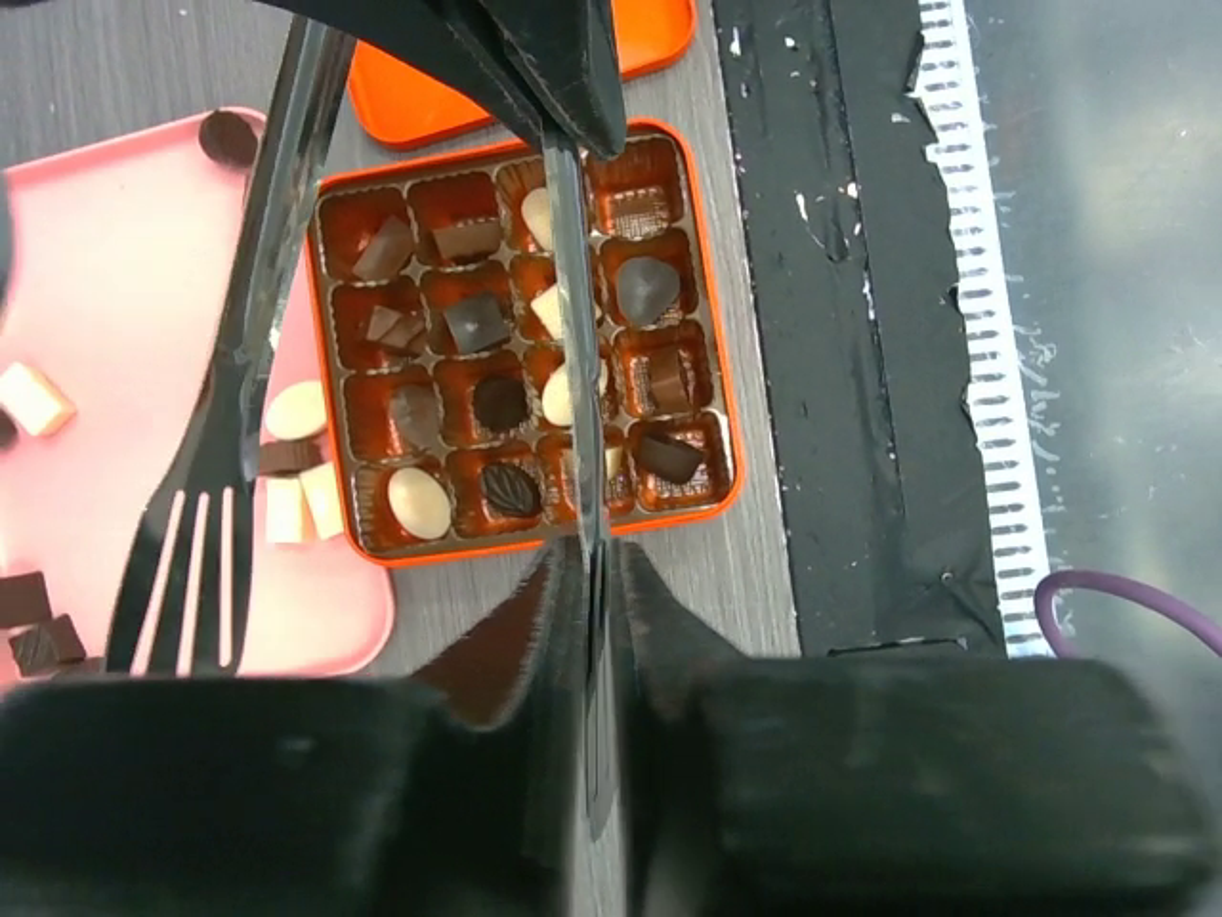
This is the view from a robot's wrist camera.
Q1. With respect to the picture, does the dark chocolate at column 506, row 486 head down or up to reach the pink tray at column 128, row 220?
A1. Up.

Q2. Find the dark chocolate at column 506, row 486 in the image. Is the pink tray at column 128, row 220 to the right or left of it?
A2. Left.

Q3. From this view, does the dark chocolate at column 506, row 486 appear wider than 5 cm? Reply YES or NO.
A3. NO.

